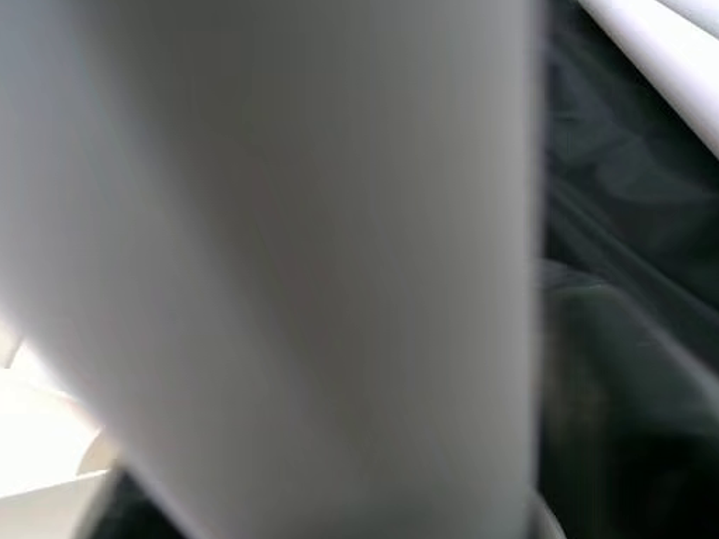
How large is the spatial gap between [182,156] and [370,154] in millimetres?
16

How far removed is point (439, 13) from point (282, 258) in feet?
0.079

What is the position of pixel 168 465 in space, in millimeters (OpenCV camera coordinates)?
(-22, 23, 66)

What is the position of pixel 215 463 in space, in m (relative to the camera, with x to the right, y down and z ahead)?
(-0.017, 0.023, 0.065)

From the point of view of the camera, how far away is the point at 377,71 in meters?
0.045

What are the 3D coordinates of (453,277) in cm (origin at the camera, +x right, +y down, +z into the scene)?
(0.9, 0.1, 5.5)

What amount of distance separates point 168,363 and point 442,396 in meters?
0.030

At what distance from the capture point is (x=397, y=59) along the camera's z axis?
45 mm

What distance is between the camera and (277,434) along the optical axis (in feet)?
0.204

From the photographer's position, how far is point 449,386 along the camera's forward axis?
0.063m

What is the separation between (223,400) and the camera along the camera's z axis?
0.196ft

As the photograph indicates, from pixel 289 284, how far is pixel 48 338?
0.026 metres

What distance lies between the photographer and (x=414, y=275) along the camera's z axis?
0.177 ft

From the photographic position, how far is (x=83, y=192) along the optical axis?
50mm

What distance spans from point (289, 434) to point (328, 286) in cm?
2.0

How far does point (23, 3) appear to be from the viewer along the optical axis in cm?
3.9

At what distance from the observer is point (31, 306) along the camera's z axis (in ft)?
0.179

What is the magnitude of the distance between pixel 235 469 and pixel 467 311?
0.107 feet
